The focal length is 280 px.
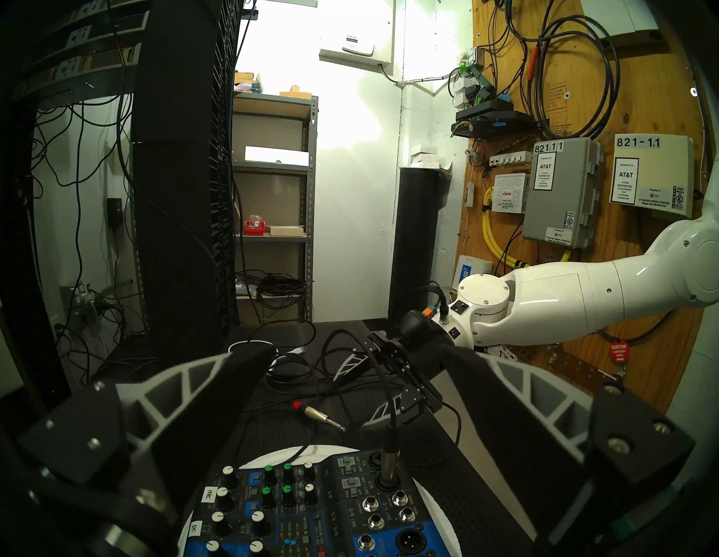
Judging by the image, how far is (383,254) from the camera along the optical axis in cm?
201.3

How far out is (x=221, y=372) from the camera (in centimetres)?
8.0

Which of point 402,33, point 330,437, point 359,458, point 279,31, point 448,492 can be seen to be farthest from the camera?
point 402,33

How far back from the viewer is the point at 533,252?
110.6 cm

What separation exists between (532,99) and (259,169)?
54.29 inches

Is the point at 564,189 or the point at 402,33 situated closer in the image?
the point at 564,189

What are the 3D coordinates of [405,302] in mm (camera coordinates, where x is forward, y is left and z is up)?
(1856, -326, -177)

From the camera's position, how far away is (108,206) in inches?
54.86

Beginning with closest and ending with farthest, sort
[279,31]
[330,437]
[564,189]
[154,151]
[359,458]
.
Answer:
[359,458], [330,437], [154,151], [564,189], [279,31]

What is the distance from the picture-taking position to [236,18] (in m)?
0.567

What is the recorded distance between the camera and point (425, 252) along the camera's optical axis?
1.797 meters

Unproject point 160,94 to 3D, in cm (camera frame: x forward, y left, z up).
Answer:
(39.5, 34.2, 31.5)

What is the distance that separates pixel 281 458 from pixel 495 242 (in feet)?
4.342

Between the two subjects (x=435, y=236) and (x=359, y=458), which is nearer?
(x=359, y=458)

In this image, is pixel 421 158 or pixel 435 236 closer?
pixel 421 158

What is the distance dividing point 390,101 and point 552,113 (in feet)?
3.623

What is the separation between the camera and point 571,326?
343mm

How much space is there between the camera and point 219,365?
0.268ft

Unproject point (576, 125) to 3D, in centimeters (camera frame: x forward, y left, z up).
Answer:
(87.9, -82.9, 57.3)

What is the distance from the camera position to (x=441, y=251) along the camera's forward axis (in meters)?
1.770

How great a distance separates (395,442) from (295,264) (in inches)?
66.74

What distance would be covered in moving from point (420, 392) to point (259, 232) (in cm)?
135.4

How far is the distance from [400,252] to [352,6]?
5.494 feet
